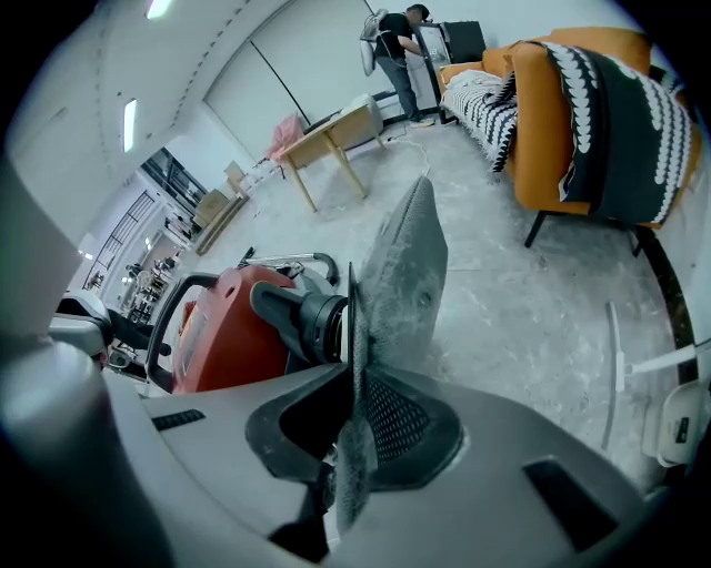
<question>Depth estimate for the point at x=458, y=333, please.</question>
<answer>0.404 m.</answer>
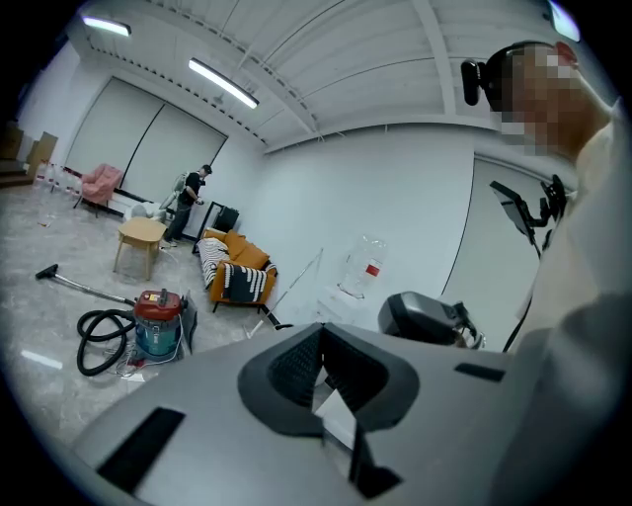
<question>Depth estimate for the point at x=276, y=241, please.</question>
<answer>2.047 m.</answer>
